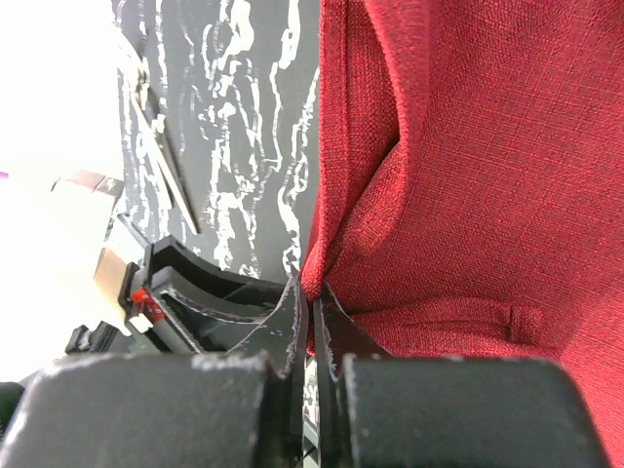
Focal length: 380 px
* **pixel column 362, row 85 distance from lens:** 10.9 cm
* **pixel column 436, row 231 distance from lens:** 14.1 cm
* **pixel column 181, row 268 distance from lens:** 22.6 cm
* **pixel column 522, row 68 distance from lens:** 12.3 cm
* **pixel column 569, row 265 distance from lens:** 13.9 cm
* **pixel column 358, row 171 distance from lens:** 11.7 cm
* **pixel column 71, row 105 depth value:** 47.8 cm
